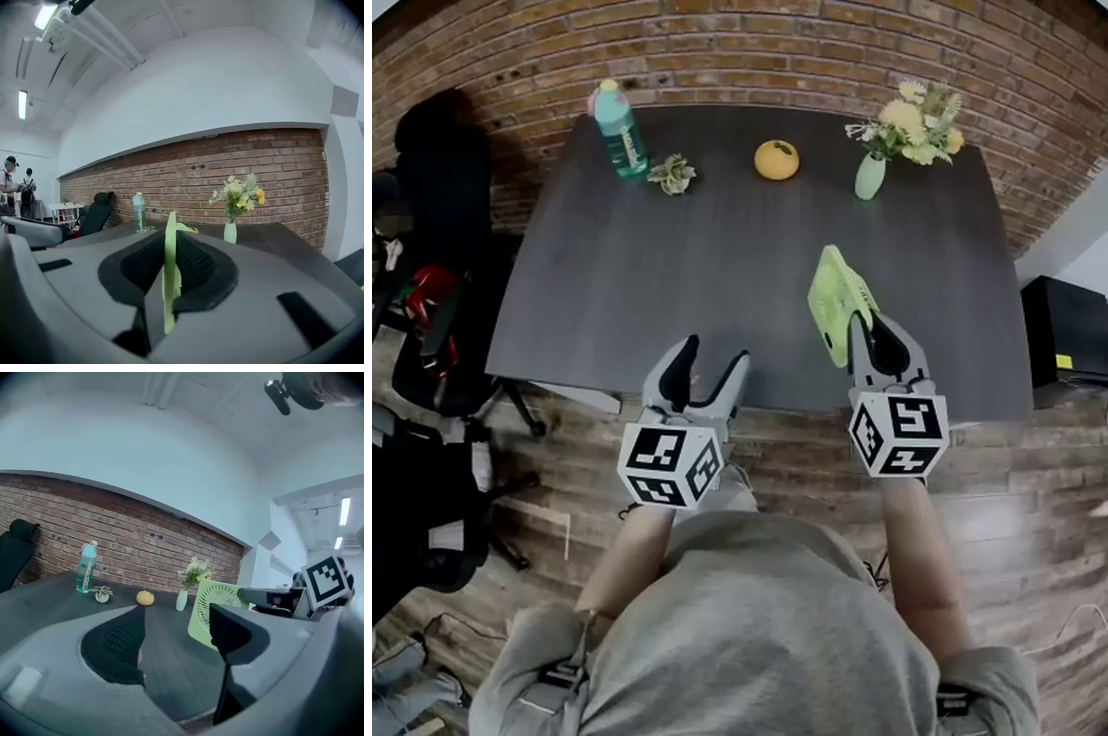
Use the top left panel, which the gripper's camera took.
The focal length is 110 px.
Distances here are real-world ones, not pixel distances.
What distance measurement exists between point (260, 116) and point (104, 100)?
2011 millimetres

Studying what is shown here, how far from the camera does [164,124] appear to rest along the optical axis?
0.79 m

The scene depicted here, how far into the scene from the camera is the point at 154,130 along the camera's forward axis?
820 millimetres

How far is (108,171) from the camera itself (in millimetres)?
1217

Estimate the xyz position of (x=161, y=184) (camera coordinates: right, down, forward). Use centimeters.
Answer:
(-17.9, 2.2, 93.6)

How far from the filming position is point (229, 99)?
62.2cm

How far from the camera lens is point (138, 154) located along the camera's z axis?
103.8 cm

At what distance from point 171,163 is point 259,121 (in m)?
0.72

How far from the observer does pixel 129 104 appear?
3.130 ft

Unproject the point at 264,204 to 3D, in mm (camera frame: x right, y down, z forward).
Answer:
(579, 164, 661)

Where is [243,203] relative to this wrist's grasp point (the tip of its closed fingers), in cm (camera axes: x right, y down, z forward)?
(24.9, 3.0, 27.1)

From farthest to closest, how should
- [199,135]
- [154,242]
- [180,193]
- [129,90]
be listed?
[129,90], [180,193], [199,135], [154,242]

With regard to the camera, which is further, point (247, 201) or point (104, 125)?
point (104, 125)

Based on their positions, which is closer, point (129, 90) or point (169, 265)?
point (169, 265)

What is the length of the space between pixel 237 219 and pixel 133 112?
1.35 meters

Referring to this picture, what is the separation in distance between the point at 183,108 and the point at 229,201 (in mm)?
744

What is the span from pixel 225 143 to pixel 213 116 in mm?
217

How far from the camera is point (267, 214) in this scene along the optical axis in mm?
649

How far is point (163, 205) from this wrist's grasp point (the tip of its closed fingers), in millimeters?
841

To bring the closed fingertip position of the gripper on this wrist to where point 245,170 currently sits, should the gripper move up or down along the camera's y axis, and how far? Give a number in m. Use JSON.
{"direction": "up", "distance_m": 0.125}

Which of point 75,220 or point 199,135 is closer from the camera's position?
point 199,135

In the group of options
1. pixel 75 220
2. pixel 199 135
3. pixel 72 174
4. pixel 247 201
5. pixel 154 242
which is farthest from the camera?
pixel 72 174

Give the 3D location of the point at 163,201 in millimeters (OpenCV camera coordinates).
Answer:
(-164, 173, 926)

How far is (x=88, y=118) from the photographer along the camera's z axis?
134.5 centimetres

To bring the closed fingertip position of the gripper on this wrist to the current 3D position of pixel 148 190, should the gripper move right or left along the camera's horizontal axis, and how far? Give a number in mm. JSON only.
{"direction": "left", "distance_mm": 303}

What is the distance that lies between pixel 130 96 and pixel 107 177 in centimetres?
106.4

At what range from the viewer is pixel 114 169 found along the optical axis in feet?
3.84
